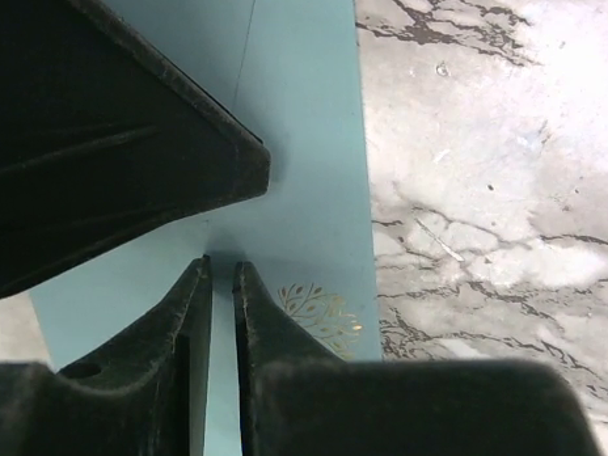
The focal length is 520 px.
Operator: Which way is the envelope from the fingertips, left or right, and how far? Tell me briefly.
Robot: My estimate is 0.7 centimeters to the right.
Operator: Along the line the hand is pointing, how far ahead of the fingertips does the envelope lie? Tell me briefly.
Robot: The envelope is 3.9 centimeters ahead.
